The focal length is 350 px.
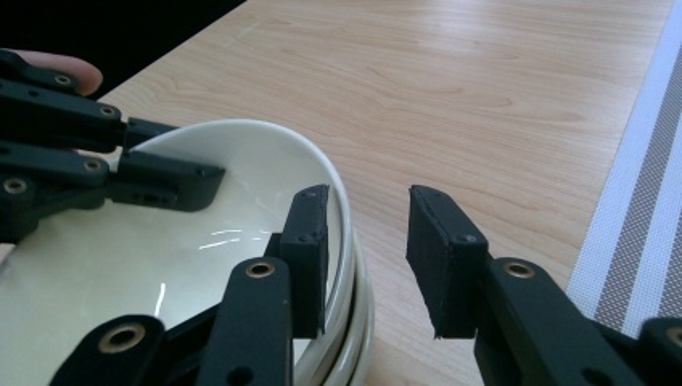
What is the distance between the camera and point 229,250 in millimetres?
168

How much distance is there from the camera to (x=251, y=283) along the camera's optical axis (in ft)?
0.21

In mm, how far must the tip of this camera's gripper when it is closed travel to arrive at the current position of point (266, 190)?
66

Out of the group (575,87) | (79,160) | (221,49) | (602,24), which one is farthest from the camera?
(221,49)

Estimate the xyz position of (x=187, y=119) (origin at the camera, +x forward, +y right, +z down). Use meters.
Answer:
(0.350, -0.153, -0.073)

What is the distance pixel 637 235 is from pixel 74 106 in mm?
279

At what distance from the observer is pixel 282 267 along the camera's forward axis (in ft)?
0.22

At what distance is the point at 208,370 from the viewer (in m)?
0.05

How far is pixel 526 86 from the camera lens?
28.6 centimetres

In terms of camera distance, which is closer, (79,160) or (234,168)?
(79,160)

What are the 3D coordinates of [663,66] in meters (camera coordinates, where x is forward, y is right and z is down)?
(0.269, 0.250, -0.097)

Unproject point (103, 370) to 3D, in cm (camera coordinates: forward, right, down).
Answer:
(4.8, -3.3, 2.5)

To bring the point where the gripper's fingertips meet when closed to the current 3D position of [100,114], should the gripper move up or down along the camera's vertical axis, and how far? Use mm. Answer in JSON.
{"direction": "up", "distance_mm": 37}

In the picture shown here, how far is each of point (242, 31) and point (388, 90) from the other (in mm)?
252

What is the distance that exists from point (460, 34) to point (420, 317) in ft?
0.96

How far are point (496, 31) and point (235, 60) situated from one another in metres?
0.28

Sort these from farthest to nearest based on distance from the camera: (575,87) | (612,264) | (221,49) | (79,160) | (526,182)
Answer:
(221,49) → (575,87) → (526,182) → (612,264) → (79,160)

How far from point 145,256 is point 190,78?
0.30 metres

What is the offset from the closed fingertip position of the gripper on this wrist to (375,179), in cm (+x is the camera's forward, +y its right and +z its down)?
(14.2, 1.7, -1.6)

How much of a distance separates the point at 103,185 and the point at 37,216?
3.7 cm

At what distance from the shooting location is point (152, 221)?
15.4cm

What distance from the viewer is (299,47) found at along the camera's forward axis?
1.307 feet

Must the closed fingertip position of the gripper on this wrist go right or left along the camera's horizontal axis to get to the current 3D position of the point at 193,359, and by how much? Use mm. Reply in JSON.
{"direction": "left", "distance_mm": 33}

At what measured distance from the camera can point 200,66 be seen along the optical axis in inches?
16.36

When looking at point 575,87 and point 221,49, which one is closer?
point 575,87

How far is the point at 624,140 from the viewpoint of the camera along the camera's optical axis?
23.3 centimetres
